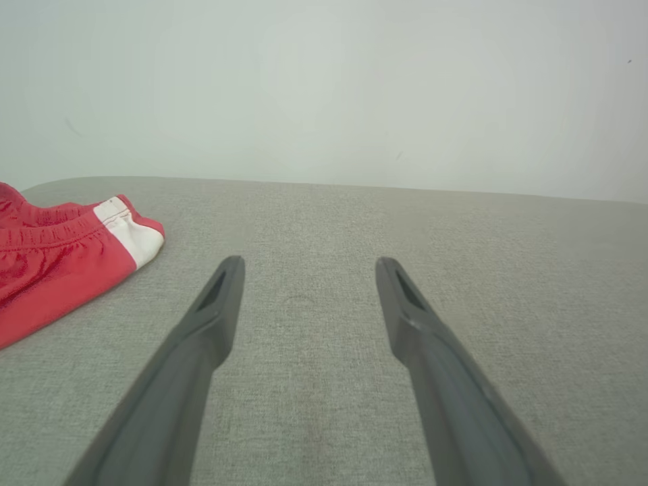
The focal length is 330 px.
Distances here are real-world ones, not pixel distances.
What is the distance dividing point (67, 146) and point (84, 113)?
0.073 m

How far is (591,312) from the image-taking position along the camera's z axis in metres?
0.262

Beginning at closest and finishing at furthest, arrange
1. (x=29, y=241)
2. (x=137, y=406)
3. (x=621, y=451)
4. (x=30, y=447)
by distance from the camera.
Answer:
(x=137, y=406) < (x=30, y=447) < (x=621, y=451) < (x=29, y=241)

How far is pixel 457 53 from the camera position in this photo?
0.545 m

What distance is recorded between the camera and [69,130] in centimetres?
51.7

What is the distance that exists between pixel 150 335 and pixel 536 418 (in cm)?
23.7

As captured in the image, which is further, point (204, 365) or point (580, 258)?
point (580, 258)

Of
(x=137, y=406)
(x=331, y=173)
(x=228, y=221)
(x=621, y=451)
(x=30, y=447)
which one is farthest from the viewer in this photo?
(x=331, y=173)

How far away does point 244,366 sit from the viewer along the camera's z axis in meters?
0.188

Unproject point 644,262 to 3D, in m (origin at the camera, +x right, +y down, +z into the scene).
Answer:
(0.319, 0.019, 0.333)

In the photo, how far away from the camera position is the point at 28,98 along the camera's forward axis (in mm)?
484

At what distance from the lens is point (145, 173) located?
1.874 feet

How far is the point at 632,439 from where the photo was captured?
7.17 inches

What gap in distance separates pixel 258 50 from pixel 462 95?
350 millimetres

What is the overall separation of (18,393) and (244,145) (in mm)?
487

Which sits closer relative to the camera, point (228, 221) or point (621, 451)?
point (621, 451)

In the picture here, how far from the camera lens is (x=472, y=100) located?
1.922ft

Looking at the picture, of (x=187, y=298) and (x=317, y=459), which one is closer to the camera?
(x=317, y=459)

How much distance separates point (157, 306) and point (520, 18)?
66.2cm

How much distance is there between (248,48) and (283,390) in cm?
51.0

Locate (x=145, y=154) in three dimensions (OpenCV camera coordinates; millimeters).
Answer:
(-316, -158, 554)

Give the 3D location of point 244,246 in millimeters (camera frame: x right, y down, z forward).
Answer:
(-71, 3, 283)

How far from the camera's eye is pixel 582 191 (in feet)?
2.330
